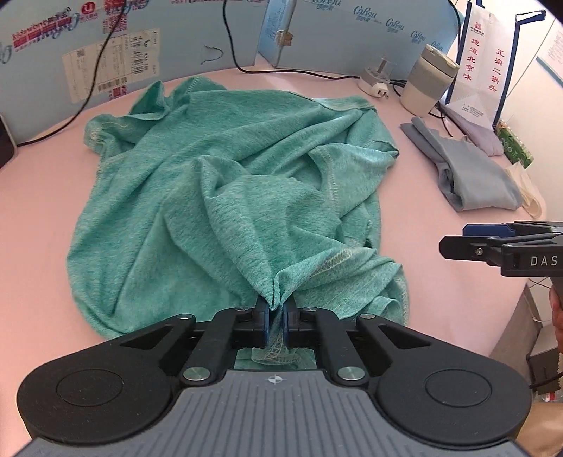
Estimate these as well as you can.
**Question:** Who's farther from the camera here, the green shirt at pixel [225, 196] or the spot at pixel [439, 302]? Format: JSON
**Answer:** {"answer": "spot at pixel [439, 302]"}

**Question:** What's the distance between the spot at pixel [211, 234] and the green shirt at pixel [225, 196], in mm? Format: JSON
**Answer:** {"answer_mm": 26}

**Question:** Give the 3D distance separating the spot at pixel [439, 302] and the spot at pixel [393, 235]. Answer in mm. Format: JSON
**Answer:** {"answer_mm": 89}

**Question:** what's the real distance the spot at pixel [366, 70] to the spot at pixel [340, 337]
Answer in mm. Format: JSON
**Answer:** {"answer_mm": 501}

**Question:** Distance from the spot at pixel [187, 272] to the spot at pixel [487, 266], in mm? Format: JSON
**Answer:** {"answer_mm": 369}

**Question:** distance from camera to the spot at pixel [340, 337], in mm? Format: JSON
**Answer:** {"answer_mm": 79}

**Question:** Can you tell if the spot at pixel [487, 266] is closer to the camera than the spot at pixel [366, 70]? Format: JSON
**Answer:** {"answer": true}

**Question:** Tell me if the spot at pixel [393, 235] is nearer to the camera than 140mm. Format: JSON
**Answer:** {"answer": false}

